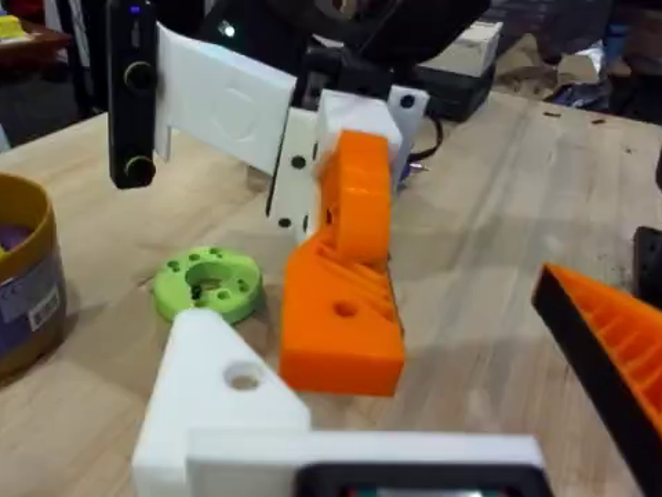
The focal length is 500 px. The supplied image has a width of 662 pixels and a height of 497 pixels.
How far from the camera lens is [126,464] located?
29.4 centimetres

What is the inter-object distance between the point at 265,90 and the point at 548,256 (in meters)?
0.36

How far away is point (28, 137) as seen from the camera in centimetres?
263.7

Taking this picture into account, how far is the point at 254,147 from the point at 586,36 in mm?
1777

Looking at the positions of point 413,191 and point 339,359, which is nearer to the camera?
point 339,359

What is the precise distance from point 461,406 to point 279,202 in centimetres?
19.4

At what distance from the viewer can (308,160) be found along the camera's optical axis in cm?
26.4

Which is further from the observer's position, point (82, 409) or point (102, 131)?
point (102, 131)

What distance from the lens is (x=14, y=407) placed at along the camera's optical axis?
1.037 feet

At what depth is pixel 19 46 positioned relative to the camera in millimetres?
1307

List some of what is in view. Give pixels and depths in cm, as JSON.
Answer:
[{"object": "light green disc", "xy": [207, 282], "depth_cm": 42.7}]

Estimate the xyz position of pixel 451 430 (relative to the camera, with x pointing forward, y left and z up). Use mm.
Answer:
(335, -79, -120)

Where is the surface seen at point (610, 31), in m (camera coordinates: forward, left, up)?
(1.706, -0.917, 0.714)

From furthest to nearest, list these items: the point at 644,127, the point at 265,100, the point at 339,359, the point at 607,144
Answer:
the point at 644,127
the point at 607,144
the point at 265,100
the point at 339,359

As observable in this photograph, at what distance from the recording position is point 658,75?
60.58 inches

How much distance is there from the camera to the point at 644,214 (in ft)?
1.96

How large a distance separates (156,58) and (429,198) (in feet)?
1.19

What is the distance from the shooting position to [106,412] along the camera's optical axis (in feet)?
1.05
